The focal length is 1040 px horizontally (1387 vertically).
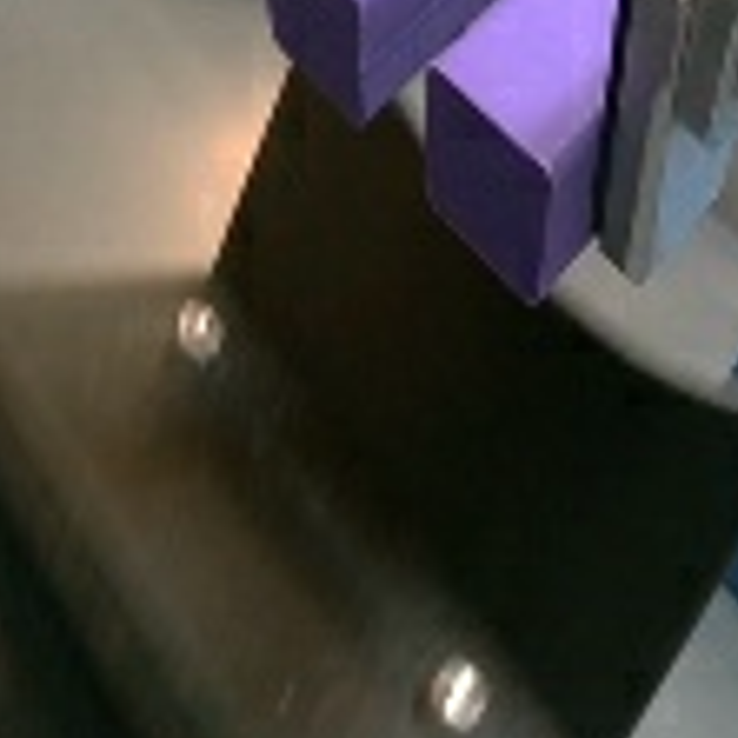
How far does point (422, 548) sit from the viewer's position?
212 mm

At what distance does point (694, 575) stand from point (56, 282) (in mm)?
128

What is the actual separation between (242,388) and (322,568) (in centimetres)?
3.8

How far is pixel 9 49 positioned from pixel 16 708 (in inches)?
6.55

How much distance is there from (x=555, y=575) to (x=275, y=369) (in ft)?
0.231

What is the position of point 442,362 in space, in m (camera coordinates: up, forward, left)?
(0.001, 0.207, -0.015)

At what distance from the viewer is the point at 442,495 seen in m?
0.209

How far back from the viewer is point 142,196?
0.264 m

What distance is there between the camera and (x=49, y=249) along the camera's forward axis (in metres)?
0.228

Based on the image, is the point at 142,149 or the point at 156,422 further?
the point at 142,149

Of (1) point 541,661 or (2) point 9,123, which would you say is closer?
(1) point 541,661

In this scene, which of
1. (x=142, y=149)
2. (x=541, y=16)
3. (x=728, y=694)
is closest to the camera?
(x=541, y=16)

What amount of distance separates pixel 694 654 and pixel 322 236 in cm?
12.2

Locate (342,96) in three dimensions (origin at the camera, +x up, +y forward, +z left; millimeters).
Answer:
(28, 141, 4)

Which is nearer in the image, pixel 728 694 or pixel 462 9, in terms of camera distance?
pixel 462 9

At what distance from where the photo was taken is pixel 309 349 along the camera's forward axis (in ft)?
0.745

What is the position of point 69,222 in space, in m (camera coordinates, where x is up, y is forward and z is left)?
(0.025, 0.239, 0.067)

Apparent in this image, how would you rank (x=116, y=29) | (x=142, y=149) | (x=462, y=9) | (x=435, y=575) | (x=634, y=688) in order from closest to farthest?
(x=462, y=9)
(x=634, y=688)
(x=435, y=575)
(x=142, y=149)
(x=116, y=29)

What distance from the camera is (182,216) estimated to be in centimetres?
26.8

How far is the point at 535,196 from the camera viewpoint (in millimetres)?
118

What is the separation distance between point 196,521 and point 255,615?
0.66 inches

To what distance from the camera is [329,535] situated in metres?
0.201

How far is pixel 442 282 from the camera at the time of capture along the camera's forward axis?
0.206 m
